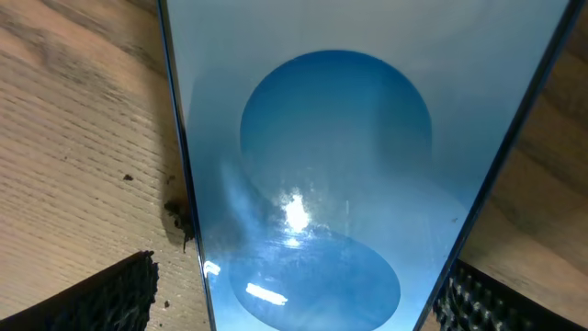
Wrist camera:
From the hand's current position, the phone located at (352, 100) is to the right.
